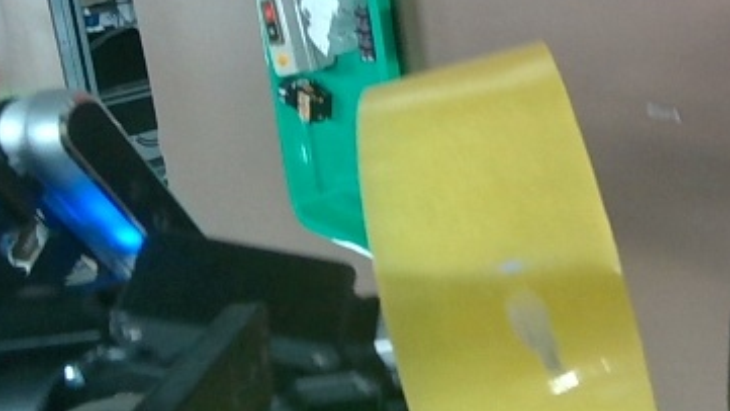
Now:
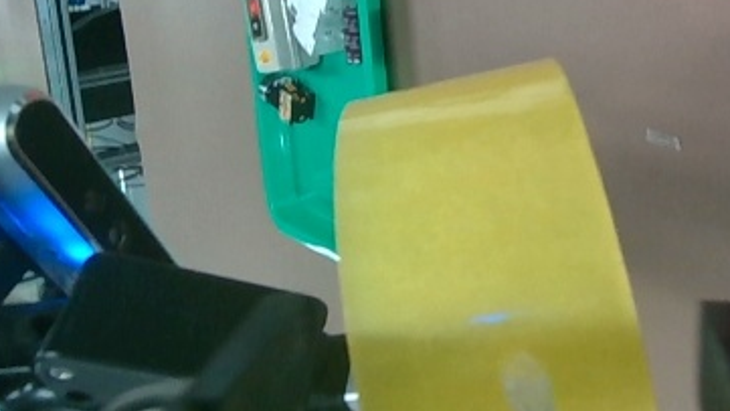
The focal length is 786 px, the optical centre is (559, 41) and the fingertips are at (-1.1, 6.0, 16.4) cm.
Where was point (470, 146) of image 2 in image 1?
[472, 120]
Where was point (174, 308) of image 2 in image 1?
[228, 275]
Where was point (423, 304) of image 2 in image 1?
[438, 251]
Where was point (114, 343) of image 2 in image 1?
[177, 305]
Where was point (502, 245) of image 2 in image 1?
[503, 202]
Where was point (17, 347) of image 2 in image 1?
[86, 315]
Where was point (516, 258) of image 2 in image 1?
[515, 212]
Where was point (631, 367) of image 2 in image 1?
[616, 299]
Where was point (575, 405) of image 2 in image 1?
[569, 331]
